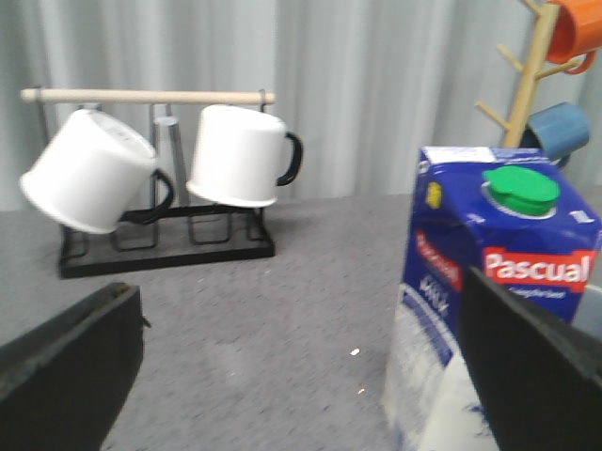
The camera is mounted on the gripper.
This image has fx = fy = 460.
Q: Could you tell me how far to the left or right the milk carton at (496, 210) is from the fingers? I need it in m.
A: 0.094m to the right
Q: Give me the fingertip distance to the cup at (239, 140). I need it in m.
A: Approximately 0.333m
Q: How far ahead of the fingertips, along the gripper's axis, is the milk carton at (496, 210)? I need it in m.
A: Approximately 0.108m
